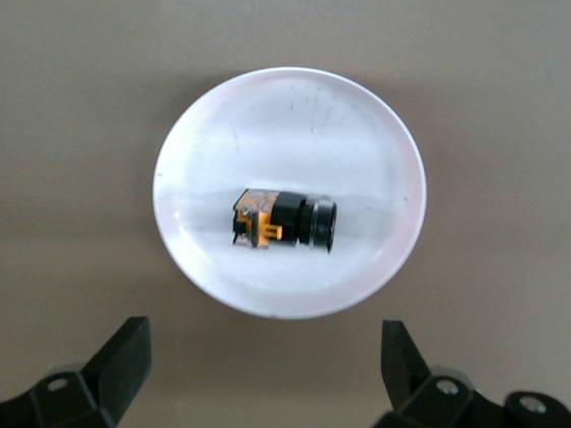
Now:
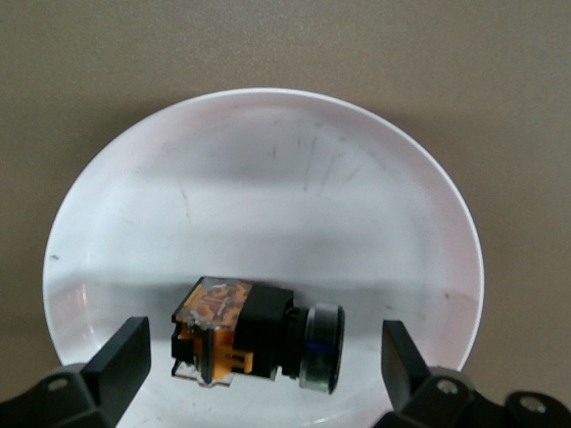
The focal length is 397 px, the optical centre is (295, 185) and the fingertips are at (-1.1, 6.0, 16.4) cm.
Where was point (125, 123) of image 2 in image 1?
[197, 91]
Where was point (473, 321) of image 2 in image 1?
[419, 214]
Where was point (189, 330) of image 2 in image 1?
[243, 214]
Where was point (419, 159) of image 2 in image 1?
[383, 109]
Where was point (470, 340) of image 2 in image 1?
[418, 225]
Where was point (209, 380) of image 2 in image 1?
[256, 244]
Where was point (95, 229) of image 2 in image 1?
[181, 158]
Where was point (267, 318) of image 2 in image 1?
[290, 207]
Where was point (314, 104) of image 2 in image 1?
[316, 76]
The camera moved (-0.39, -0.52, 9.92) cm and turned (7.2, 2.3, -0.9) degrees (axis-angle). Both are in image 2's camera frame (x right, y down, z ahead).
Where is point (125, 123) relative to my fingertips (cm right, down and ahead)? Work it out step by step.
In image 1: (197, 91)
Lens distortion: small
Without the rotation = (197, 91) rotated by (-7.2, -2.3, 0.9) degrees = (183, 140)
Shift in x = 183 - 125 = 58 px
Pixels from centre = 183 - 295 = -112 px
Depth = (focal length * move right - pixels from centre * move ahead) / shift = (397 * (-0.39) - (-112) * 9.92) / 58 = (-154.83 - (-1111.04)) / 58 = 956.21 / 58 = 16.5 cm
Right of the camera = (x - centre x) * depth / focal length = (125 - 295) * 16.5 / 397 = -7.1 cm
Down from the camera = (y - centre y) * depth / focal length = (123 - 185) * 16.5 / 397 = -2.6 cm
Offset = (right, down, depth) - fingertips = (-7.1, -2.6, 16.5) - (-1.1, 6.0, 16.4) = (-6.0, -8.6, 0.1) cm
Between the fingers? no
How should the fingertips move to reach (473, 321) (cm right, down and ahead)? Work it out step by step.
In image 1: (419, 214)
Lens distortion: small
Without the rotation = (419, 214) rotated by (-7.2, -2.3, 0.9) degrees = (403, 266)
Shift in x = 403 - 473 = -70 px
Pixels from centre = 403 - 295 = 108 px
Depth = (focal length * move right - pixels from centre * move ahead) / shift = (397 * (-0.39) - 108 * 9.92) / (-70) = (-154.83 - 1071.36) / (-70) = -1226.19 / (-70) = 17.5 cm
Right of the camera = (x - centre x) * depth / focal length = (473 - 295) * 17.5 / 397 = 7.8 cm
Down from the camera = (y - centre y) * depth / focal length = (321 - 185) * 17.5 / 397 = 6.0 cm
Offset = (right, down, depth) - fingertips = (7.8, 6.0, 17.5) - (-1.1, 6.0, 16.4) = (8.9, 0.0, 1.1) cm
Between the fingers? no
